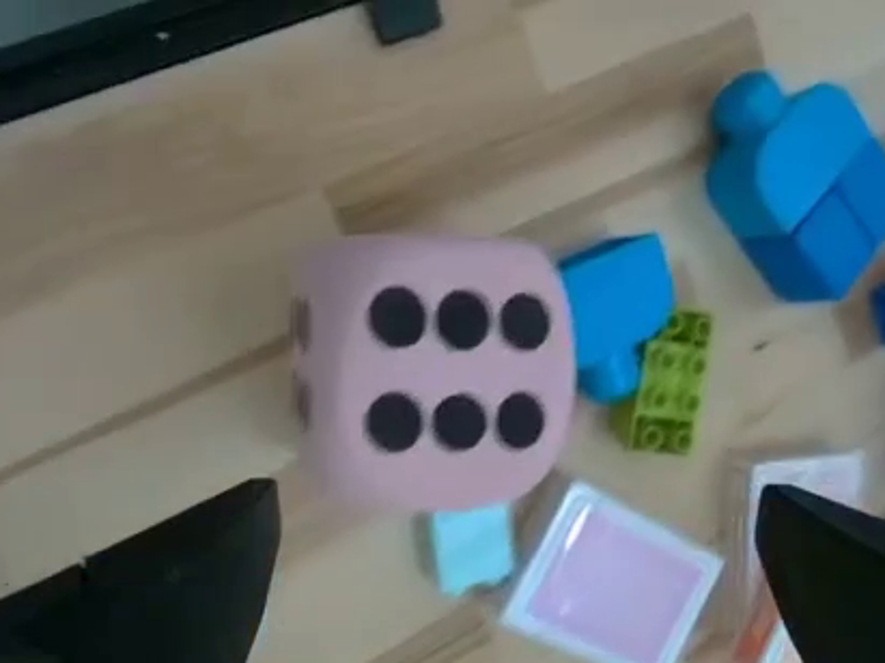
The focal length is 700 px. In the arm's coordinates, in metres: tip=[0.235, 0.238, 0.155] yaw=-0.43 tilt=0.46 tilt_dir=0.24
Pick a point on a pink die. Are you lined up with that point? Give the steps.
Pink die: pixel (436, 369)
Spot straight below the gripper: (378, 433)
Error right in the image ≈ 0.016 m
Error up in the image ≈ 0.017 m
Image right, in the arm's axes = (cos(yaw), sin(yaw)) = (cos(-0.43), sin(-0.43)) = (0.909, -0.417)
Image up, in the arm's axes = (-sin(yaw), cos(yaw)) = (0.417, 0.909)
Move = error right × image right + error up × image up = 0.016 × (0.909, -0.417) + 0.017 × (0.417, 0.909) = (0.022, 0.009) m
Goal = tip + move = (0.235, 0.238) + (0.022, 0.009) = (0.257, 0.247) m
Distance to move = √(0.022² + 0.009²) = 0.024 m
Lined up (within 0.02 m)? 0.024 ≥ 0.02, so no
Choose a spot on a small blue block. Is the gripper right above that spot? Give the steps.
Small blue block: pixel (472, 534)
Spot straight below the gripper: (378, 433)
Error right in the image ≈ 0.056 m
Error up in the image ≈ -0.052 m
Image right, in the arm's axes = (cos(yaw), sin(yaw)) = (cos(-0.43), sin(-0.43)) = (0.909, -0.417)
Image up, in the arm's axes = (-sin(yaw), cos(yaw)) = (0.417, 0.909)
Move = error right × image right + error up × image up = 0.056 × (0.909, -0.417) + (-0.052) × (0.417, 0.909) = (0.029, -0.071) m
Goal = tip + move = (0.235, 0.238) + (0.029, -0.071) = (0.264, 0.167) m
Distance to move = √(0.029² + (-0.071)²) = 0.077 m
Lined up (within 0.02 m)? 0.077 ≥ 0.02, so no
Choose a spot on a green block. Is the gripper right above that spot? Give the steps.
Green block: pixel (655, 418)
Spot straight below the gripper: (378, 433)
Error right in the image ≈ 0.138 m
Error up in the image ≈ -0.008 m (measured in the arm's xy plane; from this camera angle, the point appears above the landing spot)
Image right, in the arm's axes = (cos(yaw), sin(yaw)) = (cos(-0.43), sin(-0.43)) = (0.909, -0.417)
Image up, in the arm's axes = (-sin(yaw), cos(yaw)) = (0.417, 0.909)
Move = error right × image right + error up × image up = 0.138 × (0.909, -0.417) + (-0.008) × (0.417, 0.909) = (0.122, -0.065) m
Goal = tip + move = (0.235, 0.238) + (0.122, -0.065) = (0.357, 0.173) m
Distance to move = √(0.122² + (-0.065)²) = 0.138 m
Lined up (within 0.02 m)? 0.138 ≥ 0.02, so no
